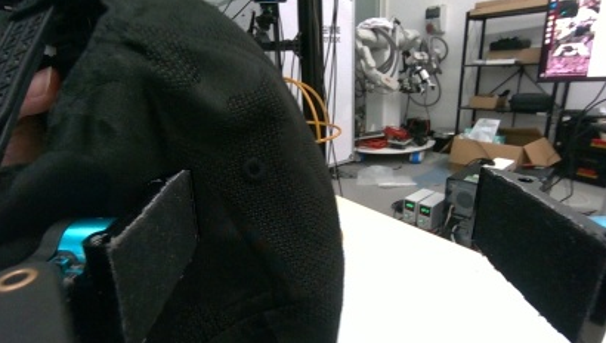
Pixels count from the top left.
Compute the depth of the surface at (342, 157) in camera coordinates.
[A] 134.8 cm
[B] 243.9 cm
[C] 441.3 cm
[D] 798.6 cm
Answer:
[B]
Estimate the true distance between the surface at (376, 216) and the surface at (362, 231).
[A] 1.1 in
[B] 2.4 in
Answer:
[B]
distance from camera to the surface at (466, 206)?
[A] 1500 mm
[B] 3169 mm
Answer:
[A]
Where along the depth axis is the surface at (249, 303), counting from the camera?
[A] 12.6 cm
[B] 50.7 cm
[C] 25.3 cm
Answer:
[A]
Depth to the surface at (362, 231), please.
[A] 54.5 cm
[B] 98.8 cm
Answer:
[A]
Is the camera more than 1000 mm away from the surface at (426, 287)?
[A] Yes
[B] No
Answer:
[B]
